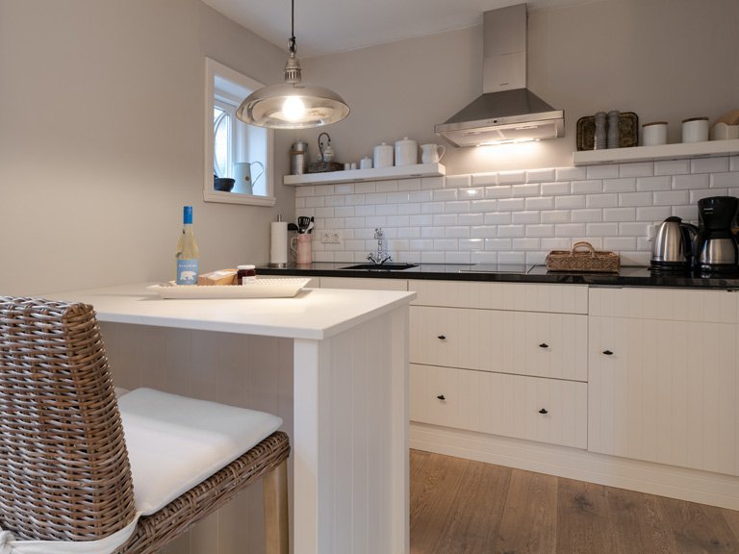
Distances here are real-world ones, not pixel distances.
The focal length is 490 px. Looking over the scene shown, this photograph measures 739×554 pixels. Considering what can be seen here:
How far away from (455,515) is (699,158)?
212 centimetres

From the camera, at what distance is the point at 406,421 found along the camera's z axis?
153 cm

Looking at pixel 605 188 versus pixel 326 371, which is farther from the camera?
pixel 605 188

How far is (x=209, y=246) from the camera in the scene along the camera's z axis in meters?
2.75

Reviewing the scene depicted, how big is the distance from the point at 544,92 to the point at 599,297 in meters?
1.35

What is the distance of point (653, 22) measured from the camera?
2683mm

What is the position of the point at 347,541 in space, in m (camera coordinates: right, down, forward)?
(-0.06, 0.66, 1.23)

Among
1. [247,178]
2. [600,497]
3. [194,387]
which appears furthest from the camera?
[247,178]

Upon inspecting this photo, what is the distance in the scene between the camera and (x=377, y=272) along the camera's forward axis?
2.58 meters

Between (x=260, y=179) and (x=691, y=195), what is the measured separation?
8.18ft

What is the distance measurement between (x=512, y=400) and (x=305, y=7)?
2393 millimetres

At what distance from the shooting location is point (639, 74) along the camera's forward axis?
8.93 feet

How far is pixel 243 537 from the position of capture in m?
1.58

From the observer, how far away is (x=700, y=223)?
8.30 feet

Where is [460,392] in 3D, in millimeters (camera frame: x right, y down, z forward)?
(452, 581, 2499)

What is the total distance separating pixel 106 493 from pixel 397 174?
2.57 meters

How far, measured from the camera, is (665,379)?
214cm

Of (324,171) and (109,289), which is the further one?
(324,171)

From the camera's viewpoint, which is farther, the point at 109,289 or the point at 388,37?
the point at 388,37

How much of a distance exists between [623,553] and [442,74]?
8.74 ft

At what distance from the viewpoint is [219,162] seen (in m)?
3.18

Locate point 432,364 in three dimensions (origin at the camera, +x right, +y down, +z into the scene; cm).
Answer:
(32, 45, 254)

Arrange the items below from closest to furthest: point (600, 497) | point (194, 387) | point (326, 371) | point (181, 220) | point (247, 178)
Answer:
point (326, 371) → point (194, 387) → point (600, 497) → point (181, 220) → point (247, 178)
